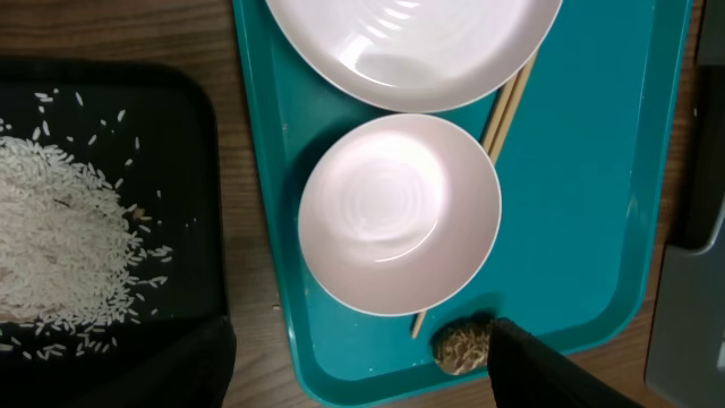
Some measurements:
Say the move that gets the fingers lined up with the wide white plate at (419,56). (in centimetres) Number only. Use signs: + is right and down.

+3.5, -5.5

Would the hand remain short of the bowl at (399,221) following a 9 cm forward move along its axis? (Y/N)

Y

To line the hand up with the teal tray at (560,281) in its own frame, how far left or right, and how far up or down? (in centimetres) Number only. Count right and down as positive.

+16.6, +12.2

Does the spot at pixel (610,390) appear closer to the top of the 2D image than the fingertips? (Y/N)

N

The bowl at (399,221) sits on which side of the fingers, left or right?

right

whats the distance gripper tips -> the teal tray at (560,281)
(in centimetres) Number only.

27.3

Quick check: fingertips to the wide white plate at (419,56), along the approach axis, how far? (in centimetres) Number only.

17.3

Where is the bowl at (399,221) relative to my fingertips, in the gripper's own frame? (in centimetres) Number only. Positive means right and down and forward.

+2.4, +4.8, +14.9

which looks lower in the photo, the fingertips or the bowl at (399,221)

the fingertips

